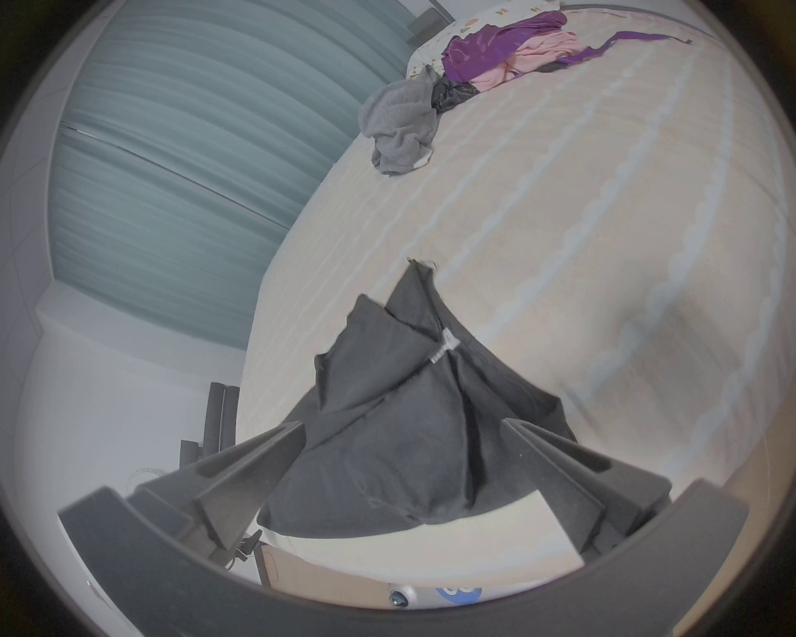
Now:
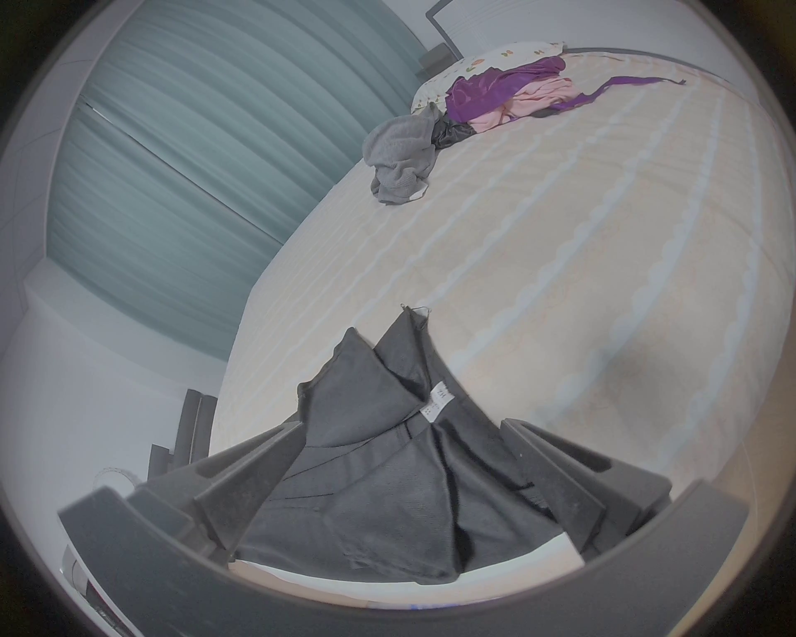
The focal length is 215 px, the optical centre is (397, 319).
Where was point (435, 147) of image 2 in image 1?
[437, 110]
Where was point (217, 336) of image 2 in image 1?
[235, 328]
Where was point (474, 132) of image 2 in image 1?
[477, 91]
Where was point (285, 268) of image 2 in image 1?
[294, 253]
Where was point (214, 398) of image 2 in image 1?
[237, 388]
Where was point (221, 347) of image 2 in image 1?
[239, 338]
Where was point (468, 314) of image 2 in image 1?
[488, 285]
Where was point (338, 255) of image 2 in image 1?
[345, 233]
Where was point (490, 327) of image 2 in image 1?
[513, 299]
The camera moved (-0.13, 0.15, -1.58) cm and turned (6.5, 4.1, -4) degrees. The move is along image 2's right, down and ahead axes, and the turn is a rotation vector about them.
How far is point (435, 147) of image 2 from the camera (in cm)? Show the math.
Match in image 1: (437, 110)
Lens distortion: too large to triangulate
Depth by eye: about 41.0 cm
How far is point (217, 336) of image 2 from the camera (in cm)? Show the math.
Match in image 1: (235, 328)
Lens distortion: too large to triangulate
Depth by eye: about 193.8 cm
